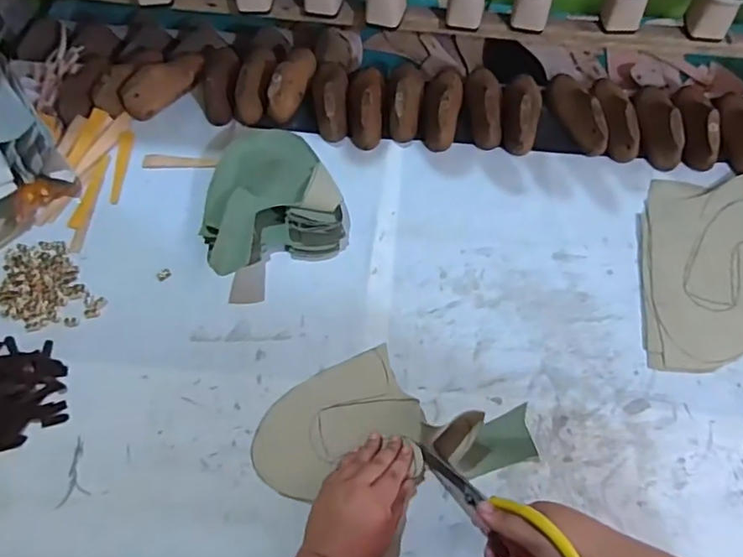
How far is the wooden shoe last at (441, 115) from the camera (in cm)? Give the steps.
Edges: (445, 68), (442, 151)
Physical size ≈ 11.5 cm
Apparent size = √((445 - 442)² + (151 - 68)²) = 83 px
Focal length ≈ 560 px
Depth = focal length · physical size / apparent size = 560 · 11.5 / 83 = 77.6 cm
